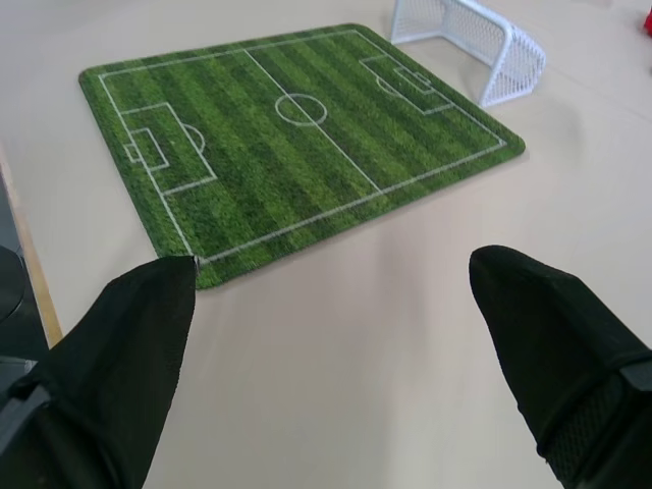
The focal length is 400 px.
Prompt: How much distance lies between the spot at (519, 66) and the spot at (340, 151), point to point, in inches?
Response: 6.0 inches or so.

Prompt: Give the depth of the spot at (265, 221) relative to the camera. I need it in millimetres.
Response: The spot at (265, 221) sits about 199 millimetres away.

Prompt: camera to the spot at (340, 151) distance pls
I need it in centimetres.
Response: It's about 24.2 centimetres away.

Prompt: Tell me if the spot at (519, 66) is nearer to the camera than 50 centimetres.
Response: Yes.

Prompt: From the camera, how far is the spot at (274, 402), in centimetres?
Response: 14.5 centimetres, roughly.

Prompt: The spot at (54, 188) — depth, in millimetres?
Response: That's 204 millimetres.

